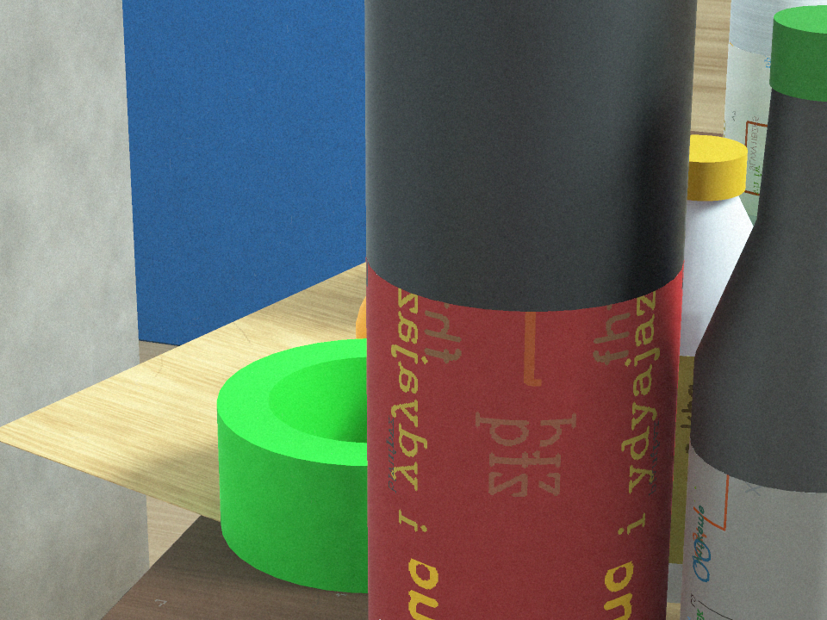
Looking through the camera, the surface at (358, 24) is about 275.2 centimeters away.
The surface at (282, 404) has a depth from the camera of 78.9 centimeters.
The distance of the surface at (358, 24) from the surface at (452, 564) is about 220.6 centimeters.
Of the surface at (481, 345) and the surface at (9, 457), the more distant from the viewpoint is the surface at (9, 457).
By my estimate, the surface at (516, 15) is 53.0 centimeters from the camera.
From the viewpoint of this photo, the surface at (452, 564) is 59.0 centimeters away.
The camera is separated from the surface at (774, 315) by 54.5 centimeters.
